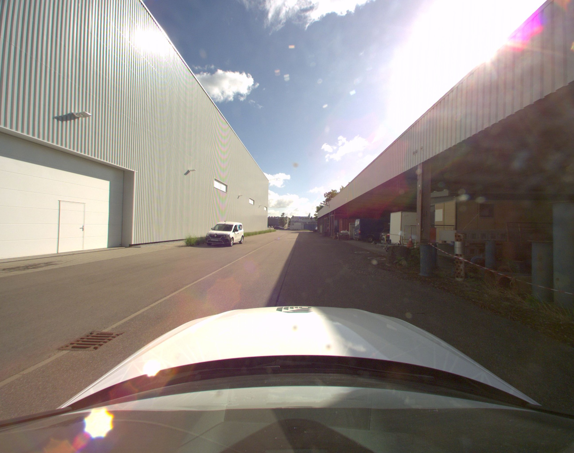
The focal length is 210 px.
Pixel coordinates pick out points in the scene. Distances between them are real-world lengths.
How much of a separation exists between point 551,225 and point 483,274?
6.68ft

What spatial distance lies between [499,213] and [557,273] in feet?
20.8

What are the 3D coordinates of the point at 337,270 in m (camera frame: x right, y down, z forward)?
(1.59, 1.55, 7.39)

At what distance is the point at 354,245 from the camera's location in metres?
17.0

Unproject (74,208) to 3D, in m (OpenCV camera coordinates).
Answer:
(-10.01, -0.78, 9.94)

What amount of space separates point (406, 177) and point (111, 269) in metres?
17.3

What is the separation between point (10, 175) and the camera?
7.74 metres

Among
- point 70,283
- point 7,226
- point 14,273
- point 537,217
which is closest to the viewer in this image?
point 70,283

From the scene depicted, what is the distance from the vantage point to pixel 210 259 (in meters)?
9.86

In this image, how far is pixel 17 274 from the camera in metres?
5.80

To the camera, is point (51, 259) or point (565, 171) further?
point (565, 171)

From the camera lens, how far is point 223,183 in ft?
89.5

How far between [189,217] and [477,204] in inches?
764

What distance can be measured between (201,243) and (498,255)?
16192mm

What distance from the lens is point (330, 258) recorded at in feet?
33.1

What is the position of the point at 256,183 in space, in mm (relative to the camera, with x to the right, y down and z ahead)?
(-7302, -8781, 45414)

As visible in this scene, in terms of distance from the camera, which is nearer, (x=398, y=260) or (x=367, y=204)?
(x=398, y=260)

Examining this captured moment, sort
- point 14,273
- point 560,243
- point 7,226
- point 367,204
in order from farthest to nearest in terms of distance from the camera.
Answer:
point 367,204 → point 7,226 → point 14,273 → point 560,243

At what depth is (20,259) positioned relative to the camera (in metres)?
7.78

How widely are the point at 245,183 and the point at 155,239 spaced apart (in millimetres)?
23840

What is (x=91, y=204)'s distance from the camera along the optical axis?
10718 millimetres

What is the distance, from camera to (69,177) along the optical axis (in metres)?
9.64
